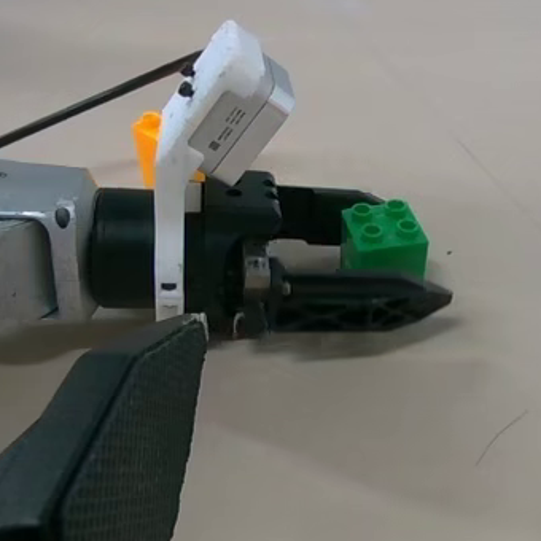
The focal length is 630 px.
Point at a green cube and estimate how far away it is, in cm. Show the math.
Pixel: (384, 237)
Edges: (344, 232), (426, 240)
Size in the image = √((426 - 344)² + (240 - 232)²) = 82 px
True size ≈ 3.5 cm
Distance = focal length × true size / size in the image = 630 × 3.5 / 82 = 26.9 cm
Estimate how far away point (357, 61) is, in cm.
49.2
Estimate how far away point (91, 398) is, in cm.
6.8
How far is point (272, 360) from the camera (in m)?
0.25
